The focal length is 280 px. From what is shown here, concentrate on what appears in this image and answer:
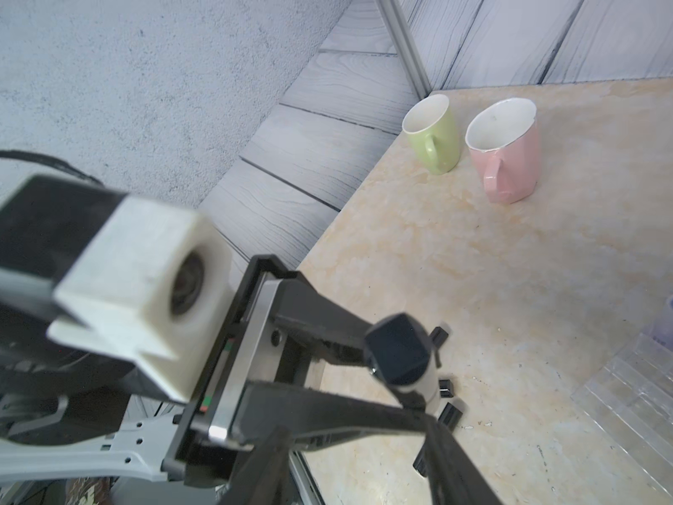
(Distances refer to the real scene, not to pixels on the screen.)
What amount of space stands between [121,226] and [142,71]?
0.536 m

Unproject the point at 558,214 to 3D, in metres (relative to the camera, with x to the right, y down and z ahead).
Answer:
(0.290, -0.045, 0.351)

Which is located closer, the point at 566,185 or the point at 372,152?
the point at 566,185

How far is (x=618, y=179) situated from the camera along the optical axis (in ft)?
1.078

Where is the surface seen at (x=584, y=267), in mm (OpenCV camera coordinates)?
(285, 16, 303)

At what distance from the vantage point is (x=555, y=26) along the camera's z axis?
1.392 ft

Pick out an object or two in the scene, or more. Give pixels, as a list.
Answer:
- lipstick (396, 354)

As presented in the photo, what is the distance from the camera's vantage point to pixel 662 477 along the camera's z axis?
19.8cm

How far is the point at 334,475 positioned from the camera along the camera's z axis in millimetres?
360

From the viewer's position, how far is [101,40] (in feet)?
1.455

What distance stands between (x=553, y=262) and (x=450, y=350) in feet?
0.527

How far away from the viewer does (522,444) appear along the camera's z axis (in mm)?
260

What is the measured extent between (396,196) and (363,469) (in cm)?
42.5

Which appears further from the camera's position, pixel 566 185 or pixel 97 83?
pixel 97 83

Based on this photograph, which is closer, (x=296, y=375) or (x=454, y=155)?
(x=296, y=375)

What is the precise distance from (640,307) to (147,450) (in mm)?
543

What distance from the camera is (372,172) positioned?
25.46 inches

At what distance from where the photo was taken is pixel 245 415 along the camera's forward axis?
0.355ft
